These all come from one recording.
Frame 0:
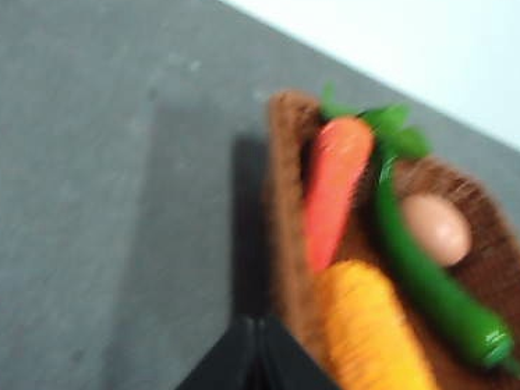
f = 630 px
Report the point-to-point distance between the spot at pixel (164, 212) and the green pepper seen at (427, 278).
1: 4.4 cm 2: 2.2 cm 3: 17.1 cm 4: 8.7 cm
3
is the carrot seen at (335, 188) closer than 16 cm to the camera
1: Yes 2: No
2
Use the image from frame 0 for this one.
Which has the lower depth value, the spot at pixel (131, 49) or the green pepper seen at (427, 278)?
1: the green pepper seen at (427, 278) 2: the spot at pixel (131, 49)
1
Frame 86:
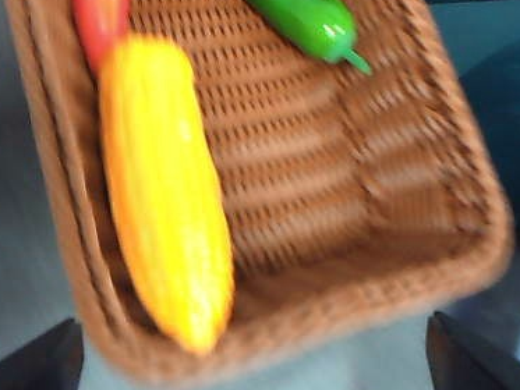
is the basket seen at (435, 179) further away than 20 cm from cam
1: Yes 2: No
1
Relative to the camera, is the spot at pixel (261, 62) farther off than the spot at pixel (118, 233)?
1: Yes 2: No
1
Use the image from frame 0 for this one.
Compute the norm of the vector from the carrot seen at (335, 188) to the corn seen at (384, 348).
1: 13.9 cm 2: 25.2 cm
1
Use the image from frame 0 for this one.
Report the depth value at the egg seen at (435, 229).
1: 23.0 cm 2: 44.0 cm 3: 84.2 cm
2
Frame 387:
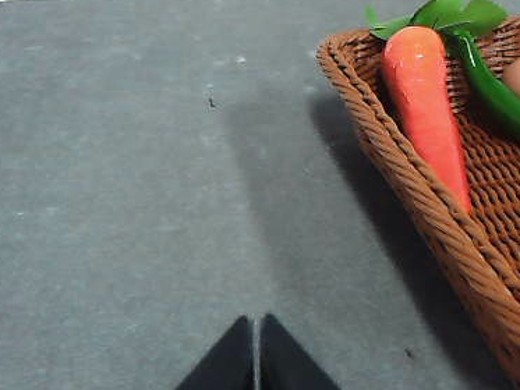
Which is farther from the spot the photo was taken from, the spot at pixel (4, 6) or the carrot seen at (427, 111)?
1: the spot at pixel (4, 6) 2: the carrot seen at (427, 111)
1
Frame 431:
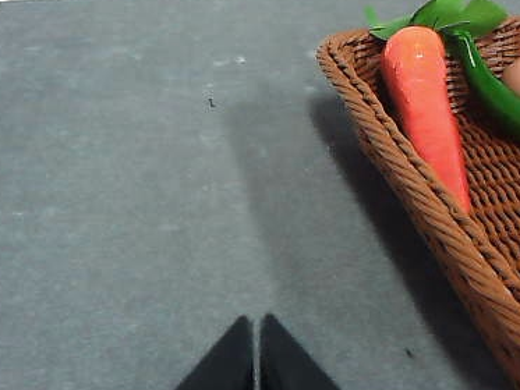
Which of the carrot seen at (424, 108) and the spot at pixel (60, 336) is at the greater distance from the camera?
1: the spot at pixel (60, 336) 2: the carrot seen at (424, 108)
2
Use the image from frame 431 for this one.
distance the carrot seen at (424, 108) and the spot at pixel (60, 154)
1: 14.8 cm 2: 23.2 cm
2
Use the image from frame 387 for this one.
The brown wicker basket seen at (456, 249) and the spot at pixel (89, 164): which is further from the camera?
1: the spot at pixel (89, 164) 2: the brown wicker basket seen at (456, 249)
1
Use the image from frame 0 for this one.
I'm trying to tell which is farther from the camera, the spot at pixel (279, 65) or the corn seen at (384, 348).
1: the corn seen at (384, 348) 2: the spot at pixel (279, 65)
2
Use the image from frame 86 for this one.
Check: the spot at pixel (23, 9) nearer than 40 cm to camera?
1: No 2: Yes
2
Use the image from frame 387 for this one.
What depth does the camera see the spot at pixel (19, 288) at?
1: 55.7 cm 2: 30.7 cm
2
